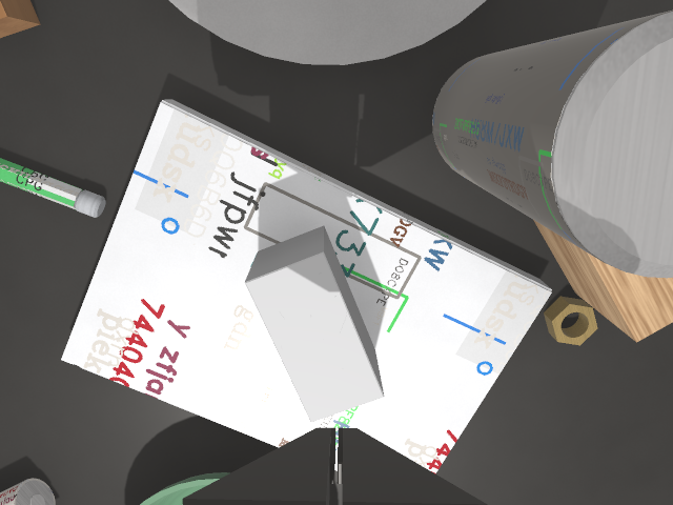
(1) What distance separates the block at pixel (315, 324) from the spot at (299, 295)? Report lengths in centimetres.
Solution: 1.3 cm
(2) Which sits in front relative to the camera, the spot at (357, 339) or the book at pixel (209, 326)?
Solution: the spot at (357, 339)
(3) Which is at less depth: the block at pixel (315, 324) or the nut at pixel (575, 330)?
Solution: the block
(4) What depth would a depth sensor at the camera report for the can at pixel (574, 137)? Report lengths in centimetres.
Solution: 10.2 cm
